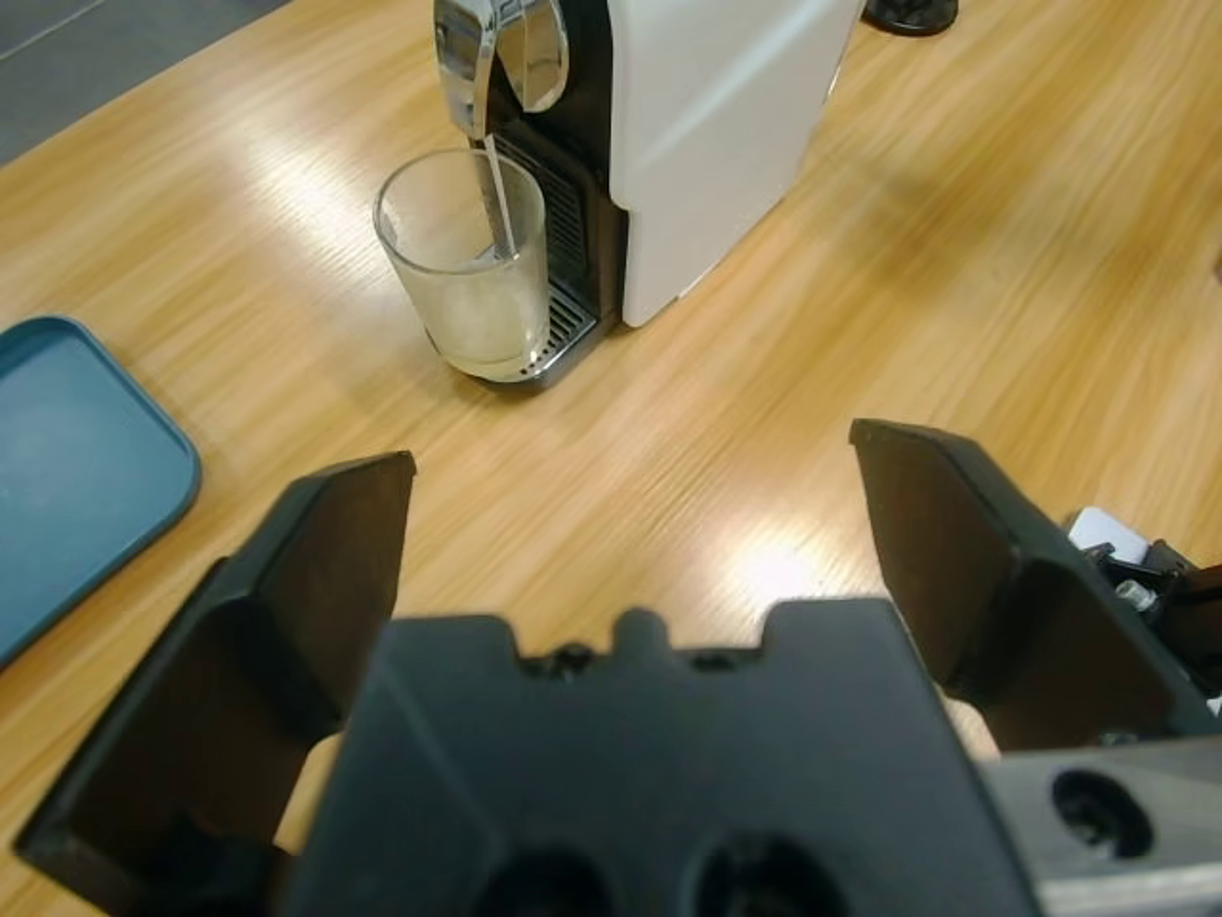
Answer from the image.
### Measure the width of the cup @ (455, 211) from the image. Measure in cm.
It measures about 6.4 cm.

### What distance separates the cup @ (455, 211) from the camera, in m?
About 0.285 m from the camera.

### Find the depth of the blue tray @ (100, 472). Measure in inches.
Roughly 11.9 in from the viewpoint.

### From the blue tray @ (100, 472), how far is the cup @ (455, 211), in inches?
9.4 in

